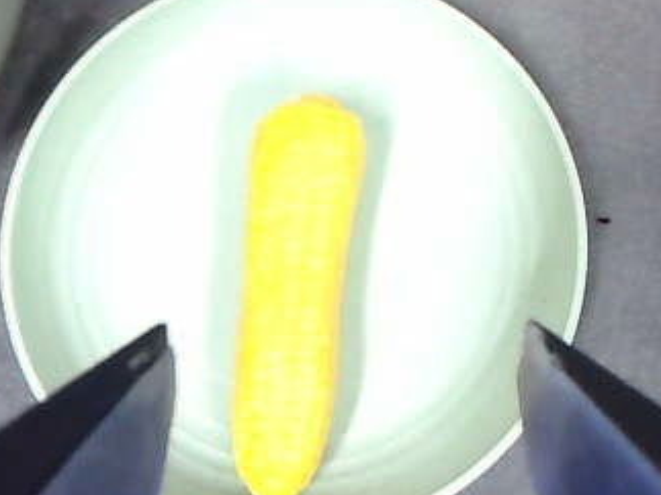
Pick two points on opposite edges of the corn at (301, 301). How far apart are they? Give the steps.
Physical size ≈ 3.1 cm
Opposite edges: (243, 297), (338, 304)
Apparent size = √((338 - 243)² + (304 - 297)²) = 95 px
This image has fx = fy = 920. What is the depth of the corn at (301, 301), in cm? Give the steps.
Distance from the camera = focal length × physical size / apparent size = 920 × 3.1 / 95 = 30.0 cm
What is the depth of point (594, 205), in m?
0.342
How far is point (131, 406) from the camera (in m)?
0.091
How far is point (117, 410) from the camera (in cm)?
8.7
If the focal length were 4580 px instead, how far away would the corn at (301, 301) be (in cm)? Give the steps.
Distance from the camera = focal length × physical size / apparent size = 4580 × 3.1 / 95 = 149.5 cm
